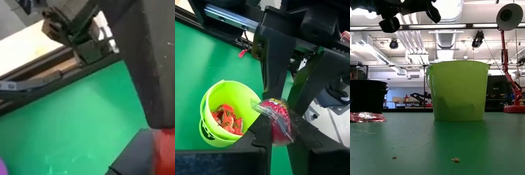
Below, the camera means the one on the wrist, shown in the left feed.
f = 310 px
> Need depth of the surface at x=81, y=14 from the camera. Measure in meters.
0.434 m
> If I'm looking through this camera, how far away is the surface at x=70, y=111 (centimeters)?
51.4 cm
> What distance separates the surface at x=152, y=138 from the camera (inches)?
3.7 in
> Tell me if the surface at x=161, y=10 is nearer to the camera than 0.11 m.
Yes
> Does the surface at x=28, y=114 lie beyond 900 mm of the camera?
No
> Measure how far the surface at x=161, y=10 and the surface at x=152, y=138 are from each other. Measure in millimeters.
40 mm
